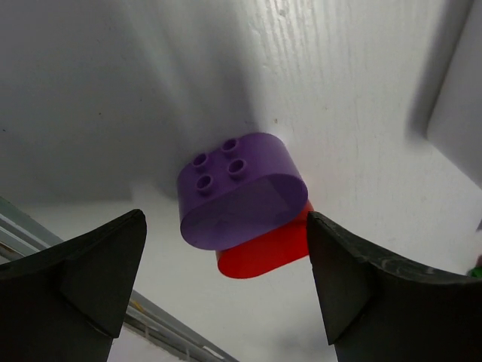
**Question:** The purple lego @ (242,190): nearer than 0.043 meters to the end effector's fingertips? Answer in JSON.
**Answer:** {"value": true}

